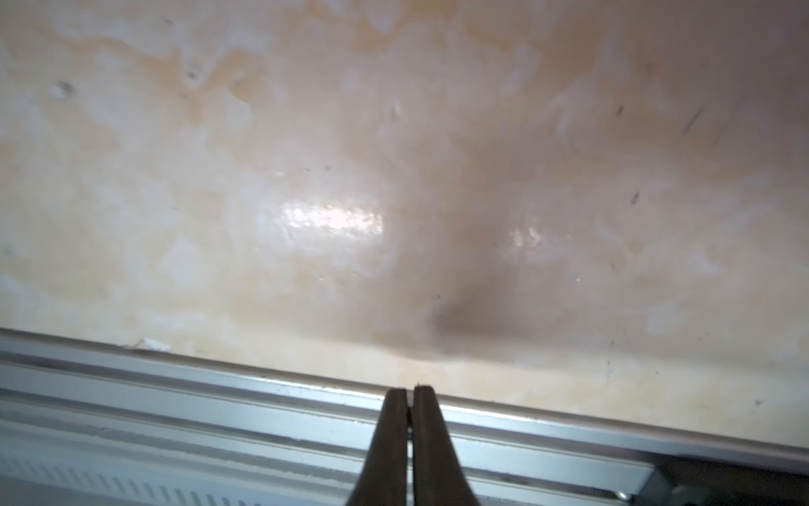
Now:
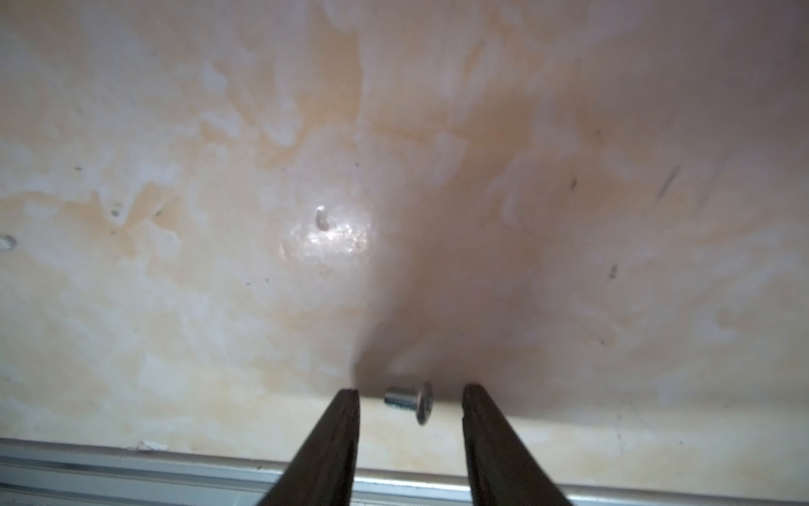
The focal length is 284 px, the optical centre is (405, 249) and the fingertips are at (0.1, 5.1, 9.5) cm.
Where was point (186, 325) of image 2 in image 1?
[231, 208]
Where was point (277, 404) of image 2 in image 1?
[301, 305]
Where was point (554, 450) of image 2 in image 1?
[550, 374]
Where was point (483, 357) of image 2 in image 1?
[510, 271]
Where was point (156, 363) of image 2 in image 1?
[185, 248]
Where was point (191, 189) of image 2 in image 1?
[278, 61]
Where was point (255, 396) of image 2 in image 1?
[282, 294]
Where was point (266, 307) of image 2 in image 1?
[319, 197]
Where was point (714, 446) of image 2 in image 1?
[684, 379]
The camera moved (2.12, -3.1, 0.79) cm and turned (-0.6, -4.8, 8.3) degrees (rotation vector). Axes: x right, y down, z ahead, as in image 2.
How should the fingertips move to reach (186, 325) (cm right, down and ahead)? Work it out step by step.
In image 1: (231, 208)
Lens distortion: small
With the camera's turn undone = (231, 208) rotated by (0.6, 4.8, -8.3) degrees = (258, 230)
Parallax in y = 230 - 325 = -95 px
Pixels from centre = 230 - 249 = -19 px
Depth = (focal length * move down - pixels from centre * move ahead) / parallax = (284 * (-3.1) - (-19) * 0.79) / (-95) = (-880.4 - (-15.01)) / (-95) = -865.39 / (-95) = 9.1 cm
Right of the camera = (x - centre x) * depth / focal length = (186 - 405) * 9.1 / 284 = -7.0 cm
Down from the camera = (y - centre y) * depth / focal length = (325 - 249) * 9.1 / 284 = 2.4 cm
Offset = (right, down, depth) - fingertips = (-7.0, 2.4, 9.1) - (0.1, 5.1, 9.5) = (-7.1, -2.7, -0.4) cm
Between the fingers? no
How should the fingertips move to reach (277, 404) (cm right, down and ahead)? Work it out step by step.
In image 1: (301, 305)
Lens distortion: small
With the camera's turn undone = (301, 305) rotated by (0.6, 4.8, -8.3) degrees = (336, 313)
Parallax in y = 313 - 404 = -91 px
Pixels from centre = 313 - 249 = 64 px
Depth = (focal length * move down - pixels from centre * move ahead) / parallax = (284 * (-3.1) - 64 * 0.79) / (-91) = (-880.4 - 50.56) / (-91) = -930.96 / (-91) = 10.2 cm
Right of the camera ~ -4.6 cm
Down from the camera ~ 5.2 cm
Offset = (right, down, depth) - fingertips = (-4.6, 5.2, 10.2) - (0.1, 5.1, 9.5) = (-4.7, 0.1, 0.7) cm
Between the fingers? maybe
